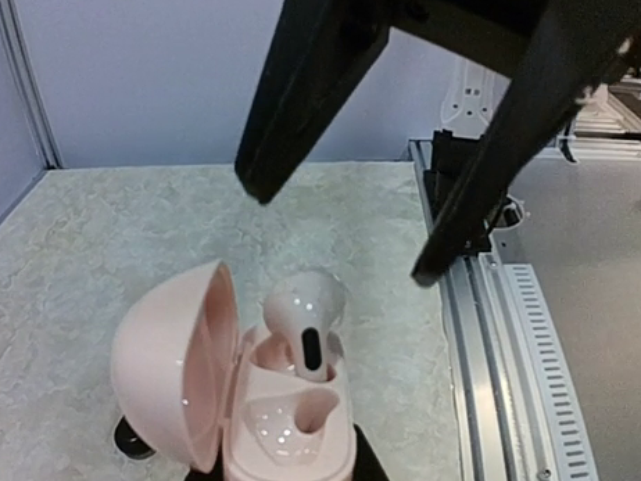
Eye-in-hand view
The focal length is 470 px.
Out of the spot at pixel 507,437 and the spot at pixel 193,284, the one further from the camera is the spot at pixel 507,437.
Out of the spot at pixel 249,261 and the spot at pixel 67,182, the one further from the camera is the spot at pixel 67,182.
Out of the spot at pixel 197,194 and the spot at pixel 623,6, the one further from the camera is the spot at pixel 197,194.
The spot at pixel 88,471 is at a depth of 369 mm.
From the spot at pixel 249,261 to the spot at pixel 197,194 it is 195 mm.
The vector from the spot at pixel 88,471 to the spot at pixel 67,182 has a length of 591 mm.
